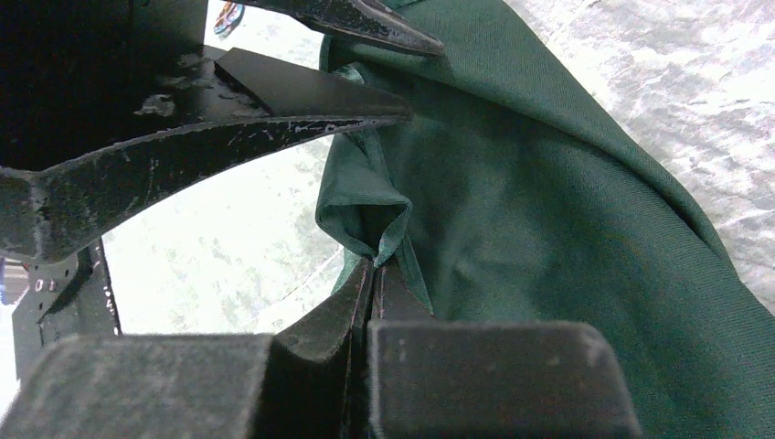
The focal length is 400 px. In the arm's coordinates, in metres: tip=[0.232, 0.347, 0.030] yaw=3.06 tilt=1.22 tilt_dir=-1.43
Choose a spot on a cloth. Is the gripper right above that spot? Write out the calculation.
Cloth: pixel (539, 226)
Spot straight below the gripper: (379, 267)
Gap right in the picture ≈ 0.056 m
Gap up in the picture ≈ 0.012 m
Picture right, in the arm's axes = (cos(yaw), sin(yaw)) = (cos(3.06), sin(3.06)) = (-0.997, 0.082)
Picture up, in the arm's axes = (-sin(yaw), cos(yaw)) = (-0.082, -0.997)
Move = gap right × picture right + gap up × picture up = 0.056 × (-0.997, 0.082) + 0.012 × (-0.082, -0.997) = (-0.057, -0.007) m
Goal = tip + move = (0.232, 0.347) + (-0.057, -0.007) = (0.175, 0.340) m
Length of the move = √((-0.057)² + (-0.007)²) = 0.057 m
Lined up (within 0.02 m)? 0.057 ≥ 0.02, so no
